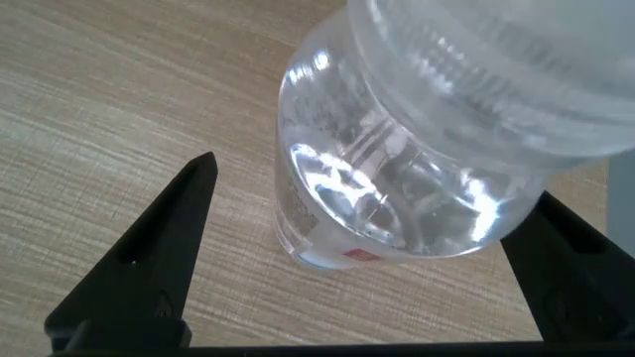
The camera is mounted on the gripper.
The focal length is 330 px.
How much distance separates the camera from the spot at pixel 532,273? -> I'd estimate 8.7 cm.
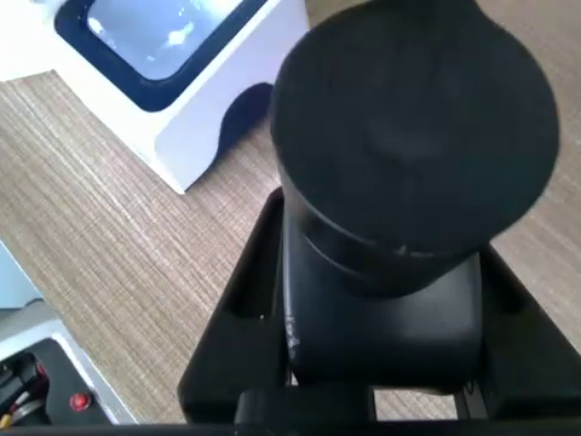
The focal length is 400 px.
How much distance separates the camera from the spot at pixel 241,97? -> I'd estimate 19.3 cm.
